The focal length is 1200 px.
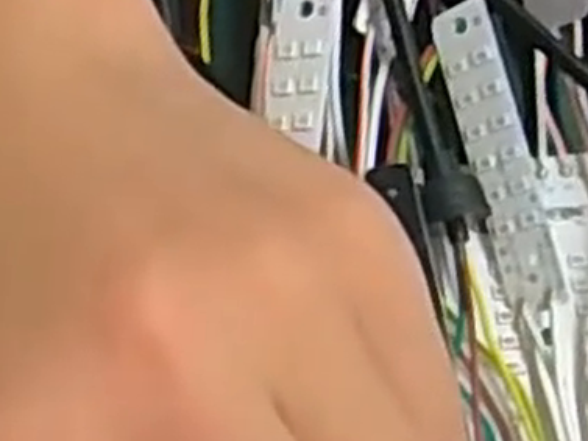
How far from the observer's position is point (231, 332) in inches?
5.82

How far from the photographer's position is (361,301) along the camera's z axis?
16.0 cm

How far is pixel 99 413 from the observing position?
0.142 m

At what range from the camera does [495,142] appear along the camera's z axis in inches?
8.82

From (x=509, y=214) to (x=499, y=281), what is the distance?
13 millimetres

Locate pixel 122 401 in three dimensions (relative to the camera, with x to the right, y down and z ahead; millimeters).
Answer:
(-20, 21, 142)

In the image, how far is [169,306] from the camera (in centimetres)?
14.5

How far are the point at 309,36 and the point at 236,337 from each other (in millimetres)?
78

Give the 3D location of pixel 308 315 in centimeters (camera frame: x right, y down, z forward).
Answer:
(0.2, 1.2, 15.5)

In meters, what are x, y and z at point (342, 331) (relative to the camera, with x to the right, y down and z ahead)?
(0.006, 0.015, 0.157)

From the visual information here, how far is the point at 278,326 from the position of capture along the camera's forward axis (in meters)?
0.152

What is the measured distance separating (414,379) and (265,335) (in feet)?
0.081

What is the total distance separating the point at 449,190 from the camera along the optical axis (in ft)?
0.706

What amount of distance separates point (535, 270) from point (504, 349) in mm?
16

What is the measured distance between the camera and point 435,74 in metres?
0.232

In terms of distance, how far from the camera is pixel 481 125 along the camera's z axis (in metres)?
0.226

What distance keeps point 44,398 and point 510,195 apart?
10.9cm
